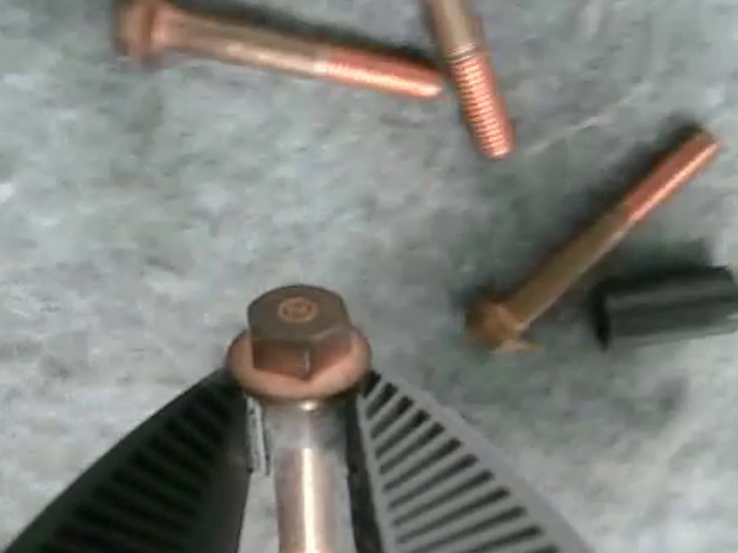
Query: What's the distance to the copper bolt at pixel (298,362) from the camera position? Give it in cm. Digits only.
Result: 11.0
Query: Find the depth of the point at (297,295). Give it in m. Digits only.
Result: 0.116
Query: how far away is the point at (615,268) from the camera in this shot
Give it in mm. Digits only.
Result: 205
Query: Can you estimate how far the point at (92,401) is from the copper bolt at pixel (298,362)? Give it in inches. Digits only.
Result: 5.1
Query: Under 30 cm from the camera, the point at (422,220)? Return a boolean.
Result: True
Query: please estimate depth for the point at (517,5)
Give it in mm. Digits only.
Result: 176
